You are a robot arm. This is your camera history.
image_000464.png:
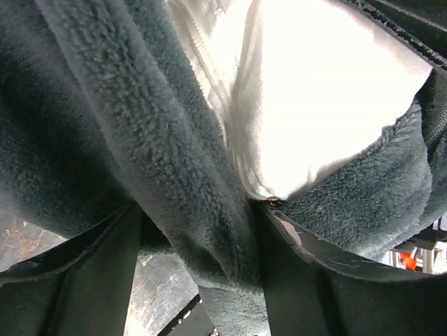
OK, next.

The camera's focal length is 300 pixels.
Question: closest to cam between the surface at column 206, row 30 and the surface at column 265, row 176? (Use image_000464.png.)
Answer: the surface at column 206, row 30

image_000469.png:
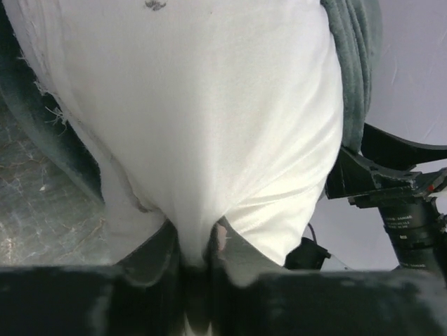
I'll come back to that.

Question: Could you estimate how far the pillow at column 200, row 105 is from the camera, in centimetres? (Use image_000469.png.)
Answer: 13.7cm

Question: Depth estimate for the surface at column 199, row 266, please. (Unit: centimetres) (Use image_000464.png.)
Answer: 12.5cm

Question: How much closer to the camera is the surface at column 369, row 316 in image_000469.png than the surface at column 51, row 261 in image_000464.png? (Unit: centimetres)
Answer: 4.3cm

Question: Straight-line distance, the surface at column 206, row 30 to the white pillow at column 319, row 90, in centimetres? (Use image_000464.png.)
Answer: 5.9cm

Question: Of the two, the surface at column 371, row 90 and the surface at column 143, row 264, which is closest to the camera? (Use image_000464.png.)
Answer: the surface at column 371, row 90

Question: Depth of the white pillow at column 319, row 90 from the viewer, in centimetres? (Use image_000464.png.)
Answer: 14.2cm

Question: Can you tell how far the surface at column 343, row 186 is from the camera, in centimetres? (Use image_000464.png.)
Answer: 16.2cm

